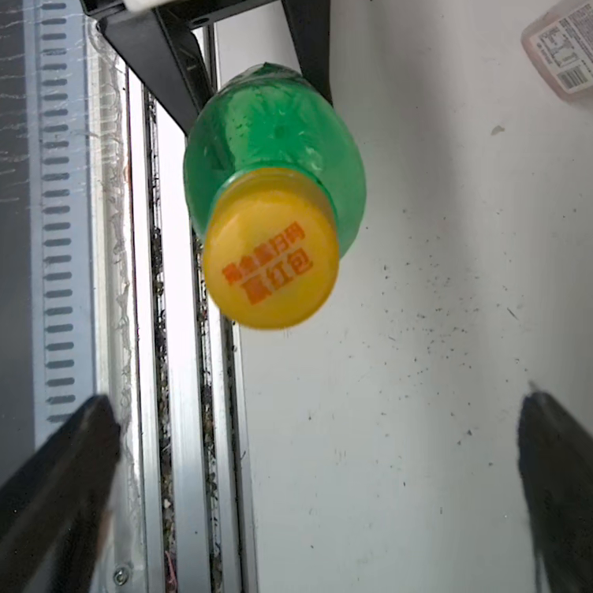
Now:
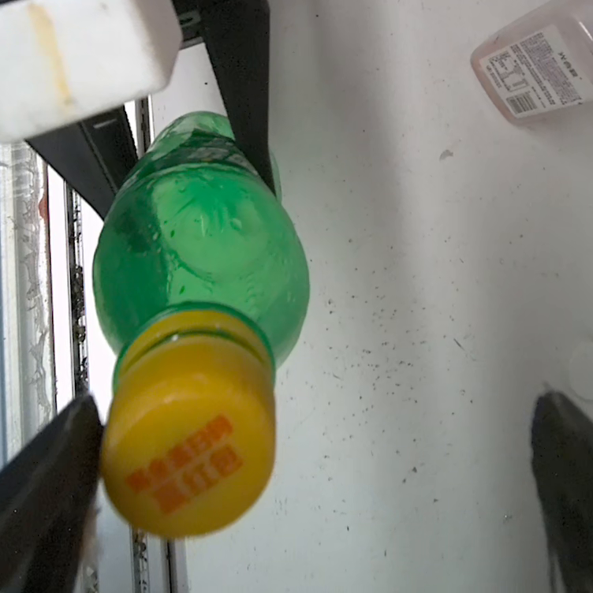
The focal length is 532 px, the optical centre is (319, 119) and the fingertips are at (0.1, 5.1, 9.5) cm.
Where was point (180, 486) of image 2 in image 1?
[264, 280]
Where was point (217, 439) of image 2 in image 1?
[292, 242]
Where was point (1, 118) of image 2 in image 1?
out of view
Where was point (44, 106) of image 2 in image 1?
out of view
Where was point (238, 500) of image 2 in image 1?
[309, 297]
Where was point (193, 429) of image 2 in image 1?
[274, 232]
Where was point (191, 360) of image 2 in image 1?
[271, 184]
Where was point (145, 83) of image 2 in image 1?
out of view
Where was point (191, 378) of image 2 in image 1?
[271, 193]
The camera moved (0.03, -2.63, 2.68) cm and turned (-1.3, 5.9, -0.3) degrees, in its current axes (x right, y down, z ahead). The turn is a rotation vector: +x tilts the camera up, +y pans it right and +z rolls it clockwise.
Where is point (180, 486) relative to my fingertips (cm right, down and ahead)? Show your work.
Same point in image 1: (264, 280)
Lens distortion: small
With the camera's turn undone = (264, 280) rotated by (1.3, -5.9, 0.3) degrees = (208, 269)
Shift in y = 269 - 486 = -217 px
Pixels from centre = 269 - 119 = 150 px
Depth = (focal length · move down - pixels from centre · move ahead) / shift = (532 · (-2.63) - 150 · 2.68) / (-217) = (-1399.16 - 402) / (-217) = -1801.16 / (-217) = 8.3 cm
Right of the camera ≈ -2.2 cm
Down from the camera ≈ 5.4 cm
Offset = (right, down, depth) - fingertips = (-2.2, 5.4, 8.3) - (0.1, 5.1, 9.5) = (-2.3, 0.3, -1.2) cm
Between the fingers? maybe
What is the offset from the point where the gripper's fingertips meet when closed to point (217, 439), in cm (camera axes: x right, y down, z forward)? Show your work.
Same point in image 1: (292, 242)
Lens distortion: small
With the camera's turn undone = (292, 242) rotated by (1.3, -5.9, 0.3) degrees = (236, 230)
Shift in y = 230 - 439 = -209 px
Pixels from centre = 230 - 119 = 111 px
Depth = (focal length · move down - pixels from centre · move ahead) / shift = (532 · (-2.63) - 111 · 2.68) / (-209) = (-1399.16 - 297.48) / (-209) = -1696.64 / (-209) = 8.1 cm
Right of the camera ≈ -1.6 cm
Down from the camera ≈ 4.6 cm
Offset = (right, down, depth) - fingertips = (-1.6, 4.6, 8.1) - (0.1, 5.1, 9.5) = (-1.7, -0.5, -1.4) cm
Between the fingers? maybe
